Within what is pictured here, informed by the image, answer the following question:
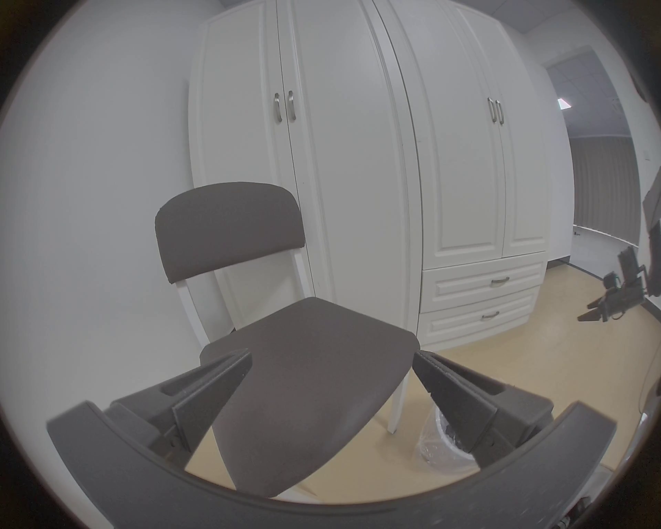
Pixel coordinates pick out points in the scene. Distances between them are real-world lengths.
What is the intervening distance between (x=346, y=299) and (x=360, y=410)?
460mm

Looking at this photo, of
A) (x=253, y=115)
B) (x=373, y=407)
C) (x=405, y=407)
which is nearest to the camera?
(x=373, y=407)

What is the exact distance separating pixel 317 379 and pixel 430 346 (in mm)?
708

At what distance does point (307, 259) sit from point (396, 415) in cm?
56.6

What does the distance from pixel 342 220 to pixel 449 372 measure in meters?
0.54

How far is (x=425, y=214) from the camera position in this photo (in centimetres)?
54.3

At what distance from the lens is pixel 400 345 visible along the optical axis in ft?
1.01

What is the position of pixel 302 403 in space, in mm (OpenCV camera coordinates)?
(-40, 201, 218)

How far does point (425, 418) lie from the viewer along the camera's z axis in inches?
18.03

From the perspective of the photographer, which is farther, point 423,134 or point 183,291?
point 423,134

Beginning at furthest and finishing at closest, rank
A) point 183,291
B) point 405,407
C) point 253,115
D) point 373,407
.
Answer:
point 405,407
point 253,115
point 183,291
point 373,407

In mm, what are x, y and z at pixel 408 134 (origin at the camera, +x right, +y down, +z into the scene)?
(252, -418, 462)

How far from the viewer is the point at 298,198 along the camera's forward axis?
1.789ft

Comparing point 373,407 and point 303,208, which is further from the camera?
point 303,208

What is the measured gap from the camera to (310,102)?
0.44m

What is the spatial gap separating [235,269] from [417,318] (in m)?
0.74

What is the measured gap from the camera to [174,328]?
574mm

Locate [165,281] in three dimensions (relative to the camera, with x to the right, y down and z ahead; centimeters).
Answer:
(-67.3, 6.6, 56.6)

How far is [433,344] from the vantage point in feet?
2.37

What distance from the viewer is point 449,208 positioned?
1.744 ft

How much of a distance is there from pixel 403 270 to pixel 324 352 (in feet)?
1.39

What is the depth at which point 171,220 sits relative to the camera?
1.004 feet

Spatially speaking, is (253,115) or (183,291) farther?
(253,115)
